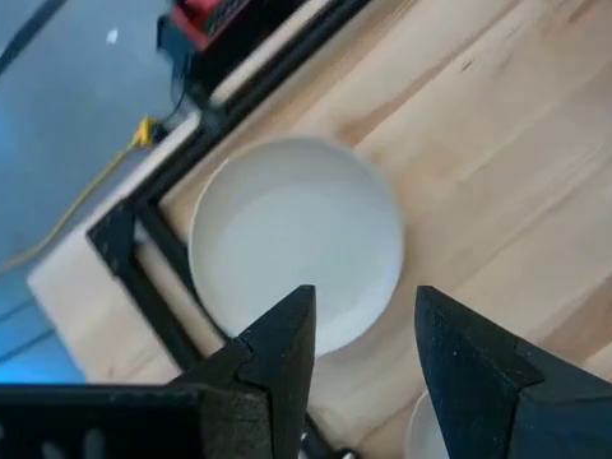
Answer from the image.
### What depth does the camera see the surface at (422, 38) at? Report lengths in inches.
I'd say 14.6 in.

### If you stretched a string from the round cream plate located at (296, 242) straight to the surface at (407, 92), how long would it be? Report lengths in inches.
The distance is about 6.8 in.

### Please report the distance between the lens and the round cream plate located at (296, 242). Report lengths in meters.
It's roughly 0.398 m from the lens.

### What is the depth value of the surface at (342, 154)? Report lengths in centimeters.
The surface at (342, 154) sits about 38.3 cm away.

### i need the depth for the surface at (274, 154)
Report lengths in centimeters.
40.1 cm or so.

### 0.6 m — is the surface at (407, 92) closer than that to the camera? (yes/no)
yes

